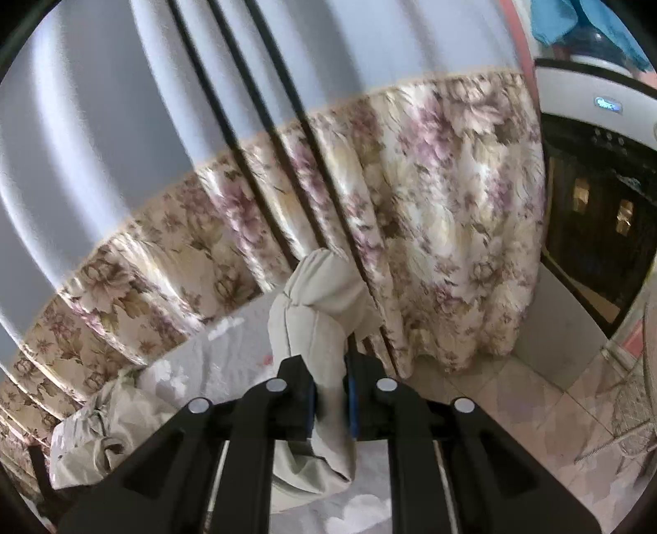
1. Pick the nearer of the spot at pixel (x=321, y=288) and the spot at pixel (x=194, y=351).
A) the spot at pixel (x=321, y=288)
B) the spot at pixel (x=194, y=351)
A) the spot at pixel (x=321, y=288)
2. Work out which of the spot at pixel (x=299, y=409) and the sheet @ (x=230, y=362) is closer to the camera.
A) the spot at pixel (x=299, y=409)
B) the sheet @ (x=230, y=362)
A) the spot at pixel (x=299, y=409)
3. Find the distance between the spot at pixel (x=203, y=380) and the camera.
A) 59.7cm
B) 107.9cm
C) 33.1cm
C) 33.1cm
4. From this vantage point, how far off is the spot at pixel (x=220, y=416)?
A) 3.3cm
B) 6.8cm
B) 6.8cm
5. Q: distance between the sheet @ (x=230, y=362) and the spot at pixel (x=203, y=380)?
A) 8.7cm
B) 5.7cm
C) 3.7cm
B) 5.7cm
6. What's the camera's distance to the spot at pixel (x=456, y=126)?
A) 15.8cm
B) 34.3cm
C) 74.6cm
B) 34.3cm
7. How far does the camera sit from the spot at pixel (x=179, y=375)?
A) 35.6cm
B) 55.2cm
A) 35.6cm
